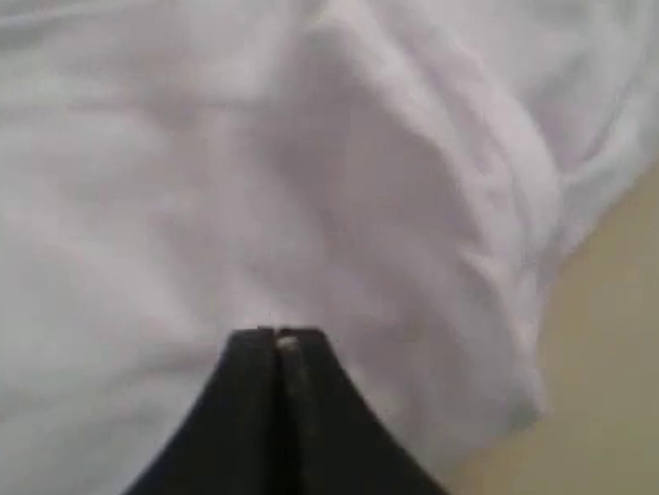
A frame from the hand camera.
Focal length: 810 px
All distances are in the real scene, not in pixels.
d(the point at (344, 384), the point at (610, 361)): 3 inches
d(the point at (517, 67), the point at (161, 454)): 4 inches
d(the point at (482, 17), the point at (550, 426)): 3 inches
